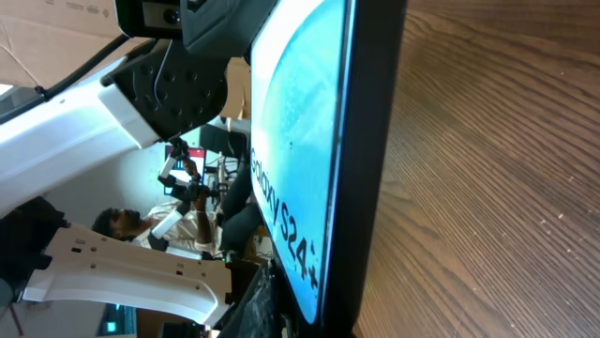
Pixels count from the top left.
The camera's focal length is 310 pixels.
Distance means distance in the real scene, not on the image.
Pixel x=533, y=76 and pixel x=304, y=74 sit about 22.2 centimeters from each other.
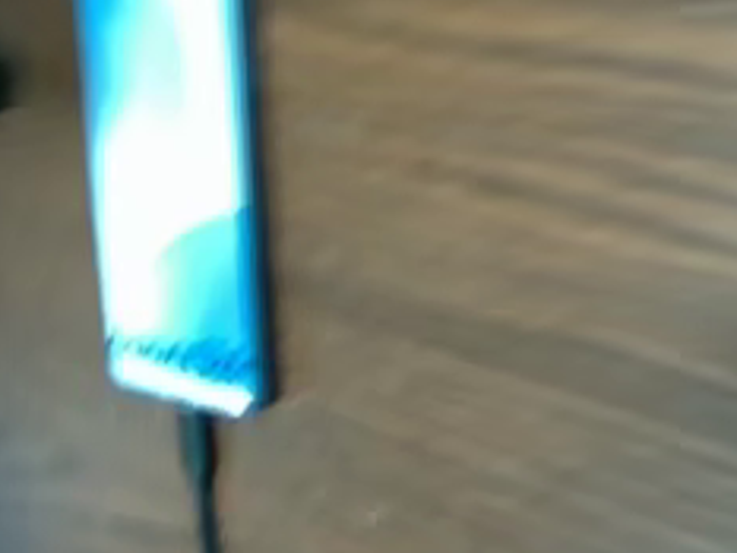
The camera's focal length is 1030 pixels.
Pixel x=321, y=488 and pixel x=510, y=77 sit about 13.0 centimeters from each other.
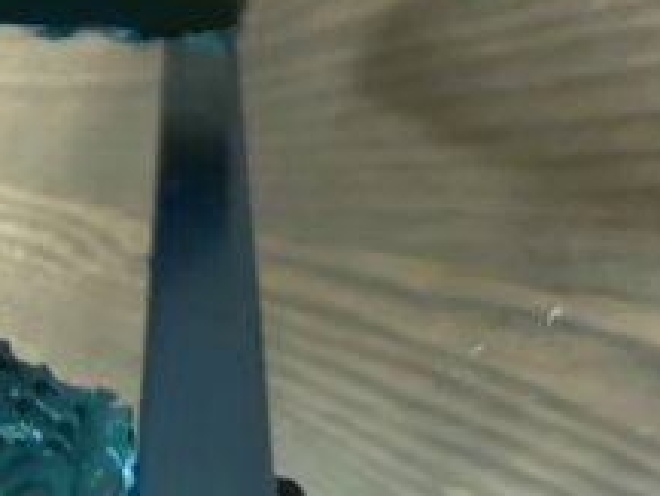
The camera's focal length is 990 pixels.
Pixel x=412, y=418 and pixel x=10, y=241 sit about 21.2 centimeters from each other.
